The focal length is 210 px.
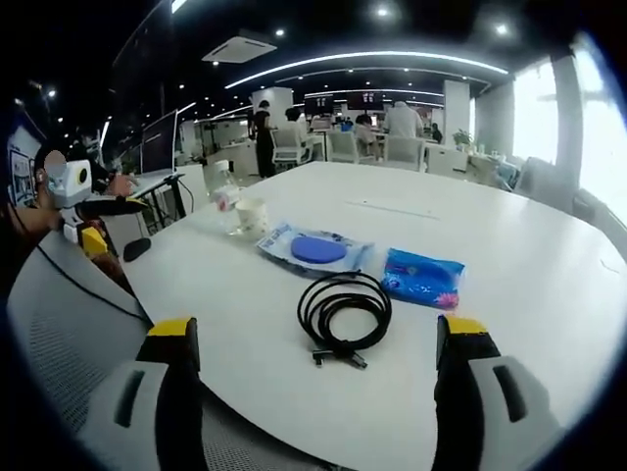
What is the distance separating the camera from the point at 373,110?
2.79 metres

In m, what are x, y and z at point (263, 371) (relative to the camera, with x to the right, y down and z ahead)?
(-0.061, 0.159, 0.190)

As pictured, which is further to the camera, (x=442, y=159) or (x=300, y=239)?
(x=442, y=159)

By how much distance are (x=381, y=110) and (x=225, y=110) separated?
4704 millimetres

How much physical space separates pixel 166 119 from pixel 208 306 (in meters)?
0.76

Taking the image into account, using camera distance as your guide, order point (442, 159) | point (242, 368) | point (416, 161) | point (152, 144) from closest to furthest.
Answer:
point (242, 368)
point (152, 144)
point (416, 161)
point (442, 159)

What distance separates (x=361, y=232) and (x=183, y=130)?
6.25 metres

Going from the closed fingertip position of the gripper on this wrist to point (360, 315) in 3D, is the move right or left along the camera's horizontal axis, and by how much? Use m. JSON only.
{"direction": "right", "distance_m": 0.047}

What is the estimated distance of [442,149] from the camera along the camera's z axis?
96.43 inches

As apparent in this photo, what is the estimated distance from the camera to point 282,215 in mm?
566

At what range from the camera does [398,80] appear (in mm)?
4153

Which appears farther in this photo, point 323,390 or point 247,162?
point 247,162

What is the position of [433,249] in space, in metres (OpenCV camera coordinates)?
(0.242, 0.038, 0.380)

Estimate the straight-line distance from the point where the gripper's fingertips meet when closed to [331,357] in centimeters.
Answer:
11.9

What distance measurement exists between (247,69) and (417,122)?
4333 mm

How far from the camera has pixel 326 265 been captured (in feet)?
1.14

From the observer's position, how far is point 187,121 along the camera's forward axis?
14.591 feet

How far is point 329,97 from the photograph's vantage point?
3086mm

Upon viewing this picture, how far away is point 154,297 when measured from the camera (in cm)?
28.1

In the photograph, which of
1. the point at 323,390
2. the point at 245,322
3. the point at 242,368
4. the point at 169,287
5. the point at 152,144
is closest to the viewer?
the point at 323,390

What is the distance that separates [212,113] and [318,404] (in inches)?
262.59

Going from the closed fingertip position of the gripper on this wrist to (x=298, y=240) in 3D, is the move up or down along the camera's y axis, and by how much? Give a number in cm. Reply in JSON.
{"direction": "up", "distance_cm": 3.6}

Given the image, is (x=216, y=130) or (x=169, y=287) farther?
(x=216, y=130)

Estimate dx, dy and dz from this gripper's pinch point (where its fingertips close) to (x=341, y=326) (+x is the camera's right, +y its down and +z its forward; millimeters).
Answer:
(20, 67, 118)

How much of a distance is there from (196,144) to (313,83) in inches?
149.18

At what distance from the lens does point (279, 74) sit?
173.72 inches

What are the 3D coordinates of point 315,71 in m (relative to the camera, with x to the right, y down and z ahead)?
(-0.025, -4.283, 4.342)
